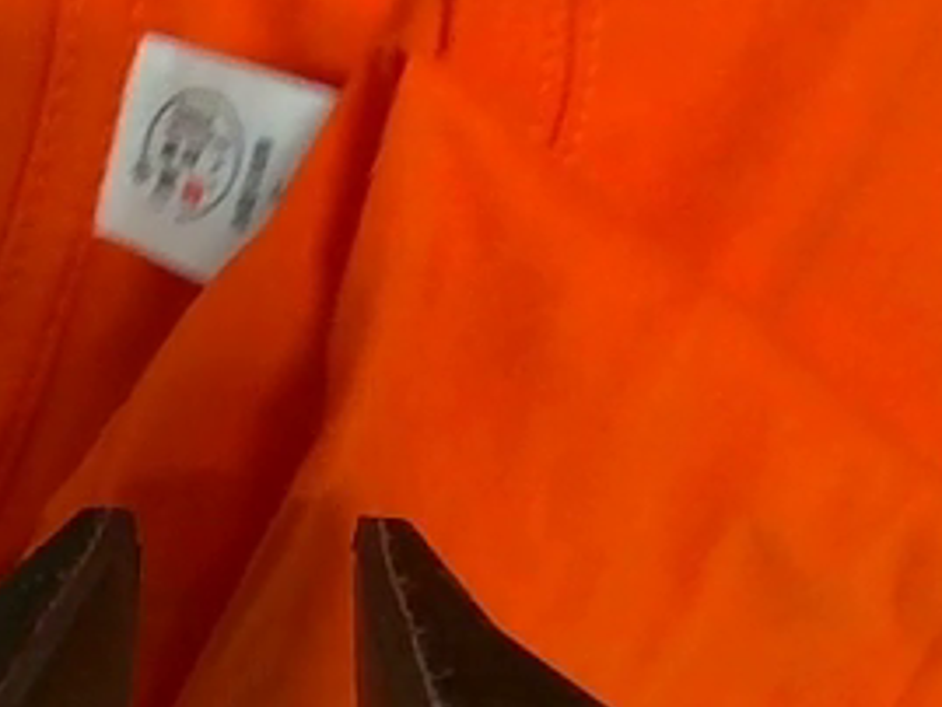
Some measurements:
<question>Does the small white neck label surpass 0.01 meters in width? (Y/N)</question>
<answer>Y.</answer>
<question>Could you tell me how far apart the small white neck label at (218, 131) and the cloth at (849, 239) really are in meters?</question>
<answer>roughly 0.096 meters</answer>
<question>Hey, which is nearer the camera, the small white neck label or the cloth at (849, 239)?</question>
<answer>The small white neck label is nearer the lens.</answer>
